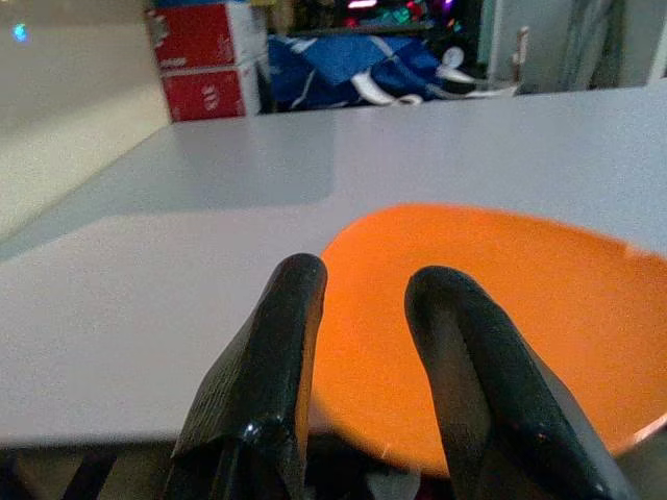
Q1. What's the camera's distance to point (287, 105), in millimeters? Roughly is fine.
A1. 942 mm

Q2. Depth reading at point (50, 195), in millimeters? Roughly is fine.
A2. 508 mm

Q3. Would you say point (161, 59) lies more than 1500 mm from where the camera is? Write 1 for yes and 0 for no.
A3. 0

